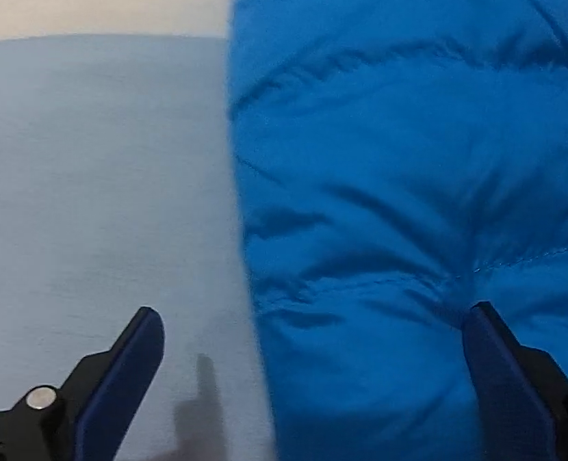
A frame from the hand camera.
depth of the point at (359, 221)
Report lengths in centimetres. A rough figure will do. It's roughly 11 centimetres from the lens.
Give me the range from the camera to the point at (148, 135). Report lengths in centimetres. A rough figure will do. Depth: 16 centimetres.
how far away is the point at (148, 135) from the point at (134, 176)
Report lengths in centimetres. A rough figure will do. Around 2 centimetres, point to point.
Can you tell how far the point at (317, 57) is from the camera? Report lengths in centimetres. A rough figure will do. That's 12 centimetres.
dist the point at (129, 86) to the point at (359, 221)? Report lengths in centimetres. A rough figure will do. My estimate is 11 centimetres.
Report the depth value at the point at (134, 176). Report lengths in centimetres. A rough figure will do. Around 15 centimetres.
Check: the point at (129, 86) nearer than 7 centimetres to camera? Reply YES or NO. NO
